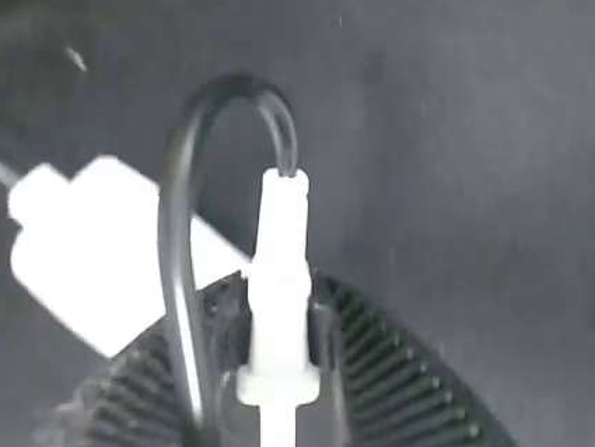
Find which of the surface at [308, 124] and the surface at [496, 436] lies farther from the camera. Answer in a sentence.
Looking at the surface at [308, 124] and the surface at [496, 436], the one further back is the surface at [308, 124].

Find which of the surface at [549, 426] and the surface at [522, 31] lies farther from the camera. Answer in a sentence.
Looking at the surface at [549, 426] and the surface at [522, 31], the one further back is the surface at [549, 426].

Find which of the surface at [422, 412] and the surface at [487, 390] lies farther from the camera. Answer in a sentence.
Looking at the surface at [422, 412] and the surface at [487, 390], the one further back is the surface at [487, 390].

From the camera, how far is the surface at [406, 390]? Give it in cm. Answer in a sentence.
The surface at [406, 390] has a depth from the camera of 9.5cm.

